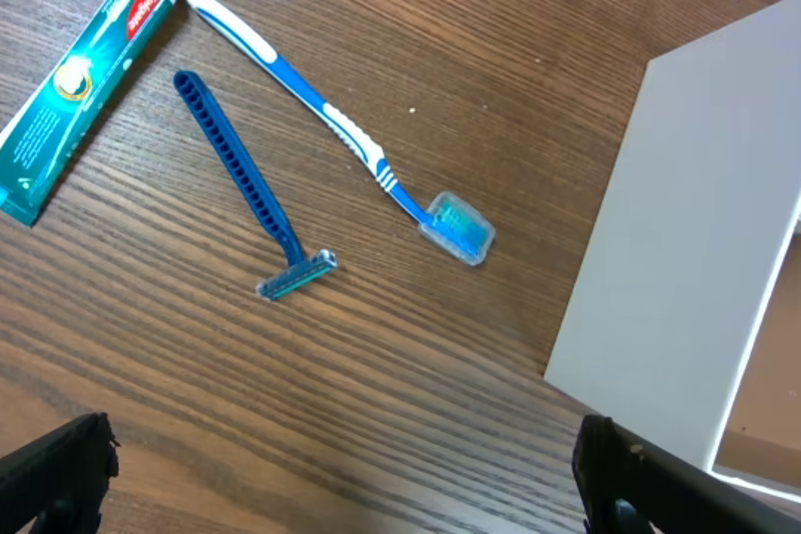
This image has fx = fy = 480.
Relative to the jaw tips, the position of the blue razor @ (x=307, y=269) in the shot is higher.
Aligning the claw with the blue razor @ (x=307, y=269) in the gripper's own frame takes 0.018 m to the left and 0.027 m down.
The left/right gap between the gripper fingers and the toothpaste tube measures 0.149 m to the left.
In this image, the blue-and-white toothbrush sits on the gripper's right.
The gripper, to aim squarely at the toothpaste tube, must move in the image up.
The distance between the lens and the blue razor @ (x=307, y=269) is 0.224 m.
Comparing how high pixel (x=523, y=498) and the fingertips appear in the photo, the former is lower.
